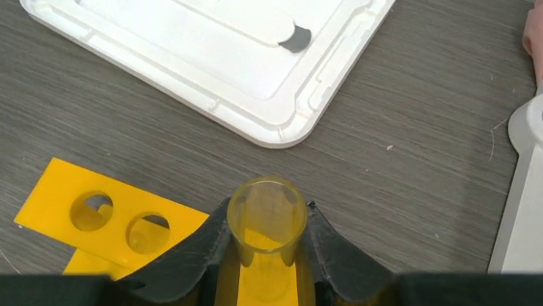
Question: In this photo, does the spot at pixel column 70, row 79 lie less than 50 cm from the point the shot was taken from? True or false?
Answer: true

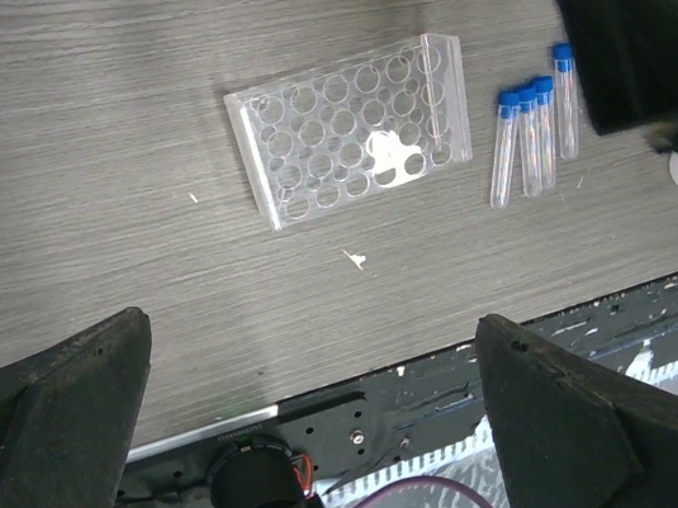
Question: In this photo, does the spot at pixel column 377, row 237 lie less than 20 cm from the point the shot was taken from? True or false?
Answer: false

